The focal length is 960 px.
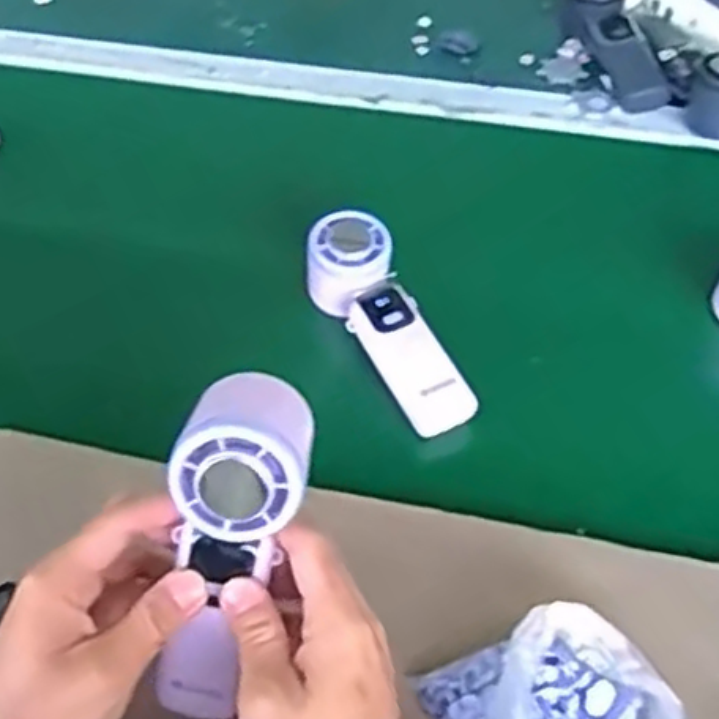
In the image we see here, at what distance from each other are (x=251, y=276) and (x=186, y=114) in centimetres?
16.7

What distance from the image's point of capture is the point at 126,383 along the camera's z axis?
79.7 centimetres

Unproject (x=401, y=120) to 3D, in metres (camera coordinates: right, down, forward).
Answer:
(0.035, -0.204, 0.807)

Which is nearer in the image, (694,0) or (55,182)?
(55,182)

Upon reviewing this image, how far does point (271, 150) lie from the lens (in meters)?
0.797

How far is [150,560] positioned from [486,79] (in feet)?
1.853

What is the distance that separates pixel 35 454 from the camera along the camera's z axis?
576 millimetres

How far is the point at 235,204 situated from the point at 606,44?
13.90 inches

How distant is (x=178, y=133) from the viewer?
2.632 ft

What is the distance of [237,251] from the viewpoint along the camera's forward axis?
759 mm

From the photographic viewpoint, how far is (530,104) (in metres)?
0.822

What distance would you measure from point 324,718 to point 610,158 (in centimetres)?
55.7

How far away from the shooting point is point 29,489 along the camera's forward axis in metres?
0.561

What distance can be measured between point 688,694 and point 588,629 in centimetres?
6.3

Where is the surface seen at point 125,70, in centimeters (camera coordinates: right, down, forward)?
(-21.5, -26.6, 86.2)

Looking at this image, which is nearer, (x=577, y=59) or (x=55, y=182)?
(x=55, y=182)

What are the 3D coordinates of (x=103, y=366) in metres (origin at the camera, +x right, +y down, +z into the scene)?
(-0.213, 0.005, 0.793)

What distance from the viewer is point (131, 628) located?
0.416 m

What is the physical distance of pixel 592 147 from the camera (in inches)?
31.40

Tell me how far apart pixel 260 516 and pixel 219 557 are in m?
0.043
